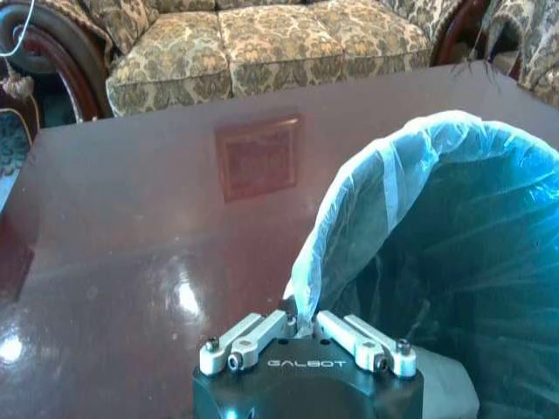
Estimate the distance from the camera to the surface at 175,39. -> Close to 130.9 cm.
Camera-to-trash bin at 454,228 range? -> 30.2 cm or so.
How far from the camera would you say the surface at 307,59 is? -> 130.4 cm or so.
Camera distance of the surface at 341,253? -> Around 23.7 cm.
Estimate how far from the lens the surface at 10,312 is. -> Looks like 49.2 cm.
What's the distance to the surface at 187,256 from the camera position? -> About 56.7 cm.
